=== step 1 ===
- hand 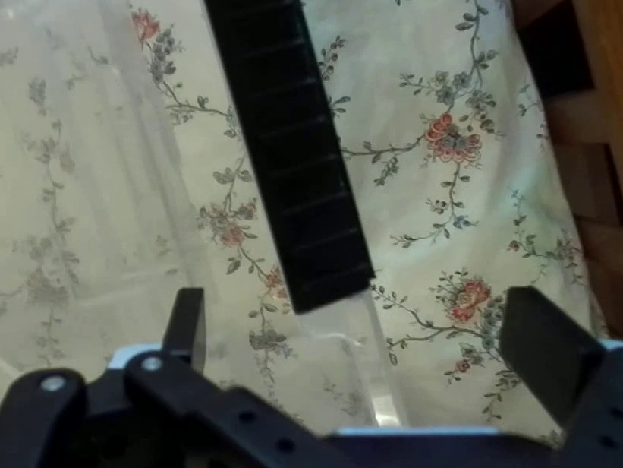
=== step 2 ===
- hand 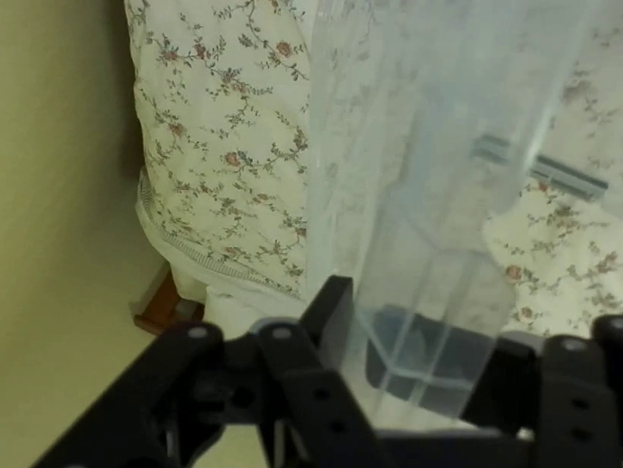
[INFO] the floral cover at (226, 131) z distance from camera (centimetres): 102.2
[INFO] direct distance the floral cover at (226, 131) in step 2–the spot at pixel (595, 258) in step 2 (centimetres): 65.4
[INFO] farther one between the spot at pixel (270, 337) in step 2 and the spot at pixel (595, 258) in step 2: spot at pixel (595, 258) in step 2
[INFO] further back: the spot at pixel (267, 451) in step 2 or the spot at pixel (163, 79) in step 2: spot at pixel (163, 79) in step 2
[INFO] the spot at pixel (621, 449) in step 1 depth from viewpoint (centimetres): 8.7
